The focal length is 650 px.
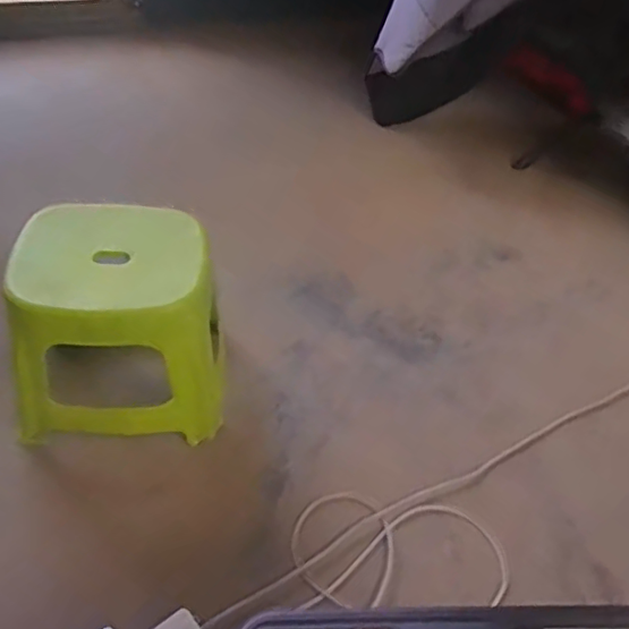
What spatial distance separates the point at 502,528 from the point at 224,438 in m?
0.516

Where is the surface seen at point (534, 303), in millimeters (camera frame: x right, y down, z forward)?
(531, -27, 1570)

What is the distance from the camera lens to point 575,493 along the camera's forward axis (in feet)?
3.846

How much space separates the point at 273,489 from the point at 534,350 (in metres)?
0.691

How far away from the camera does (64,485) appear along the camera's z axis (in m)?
1.058

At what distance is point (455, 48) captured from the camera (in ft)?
7.023

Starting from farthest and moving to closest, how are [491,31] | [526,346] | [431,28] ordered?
1. [491,31]
2. [431,28]
3. [526,346]

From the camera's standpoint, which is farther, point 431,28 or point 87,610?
point 431,28

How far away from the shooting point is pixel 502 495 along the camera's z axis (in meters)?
1.164

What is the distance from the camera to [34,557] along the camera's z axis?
1008 mm

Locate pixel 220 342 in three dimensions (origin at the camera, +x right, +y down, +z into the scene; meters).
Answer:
(-0.196, 0.059, 1.369)

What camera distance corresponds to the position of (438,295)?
5.177 ft

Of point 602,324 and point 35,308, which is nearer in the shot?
point 35,308

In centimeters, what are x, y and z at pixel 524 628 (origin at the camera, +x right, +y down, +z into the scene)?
(15.0, 22.5, 46.5)

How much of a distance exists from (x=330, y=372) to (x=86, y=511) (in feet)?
1.703

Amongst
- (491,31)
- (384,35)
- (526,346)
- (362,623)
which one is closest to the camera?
(362,623)

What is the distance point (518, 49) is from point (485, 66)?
114 mm

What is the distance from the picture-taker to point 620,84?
173.3 centimetres

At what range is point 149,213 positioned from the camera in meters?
1.154

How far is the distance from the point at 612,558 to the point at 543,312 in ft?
1.963

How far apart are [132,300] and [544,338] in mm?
920

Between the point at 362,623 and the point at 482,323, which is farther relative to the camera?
the point at 482,323

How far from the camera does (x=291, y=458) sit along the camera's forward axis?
3.907 ft
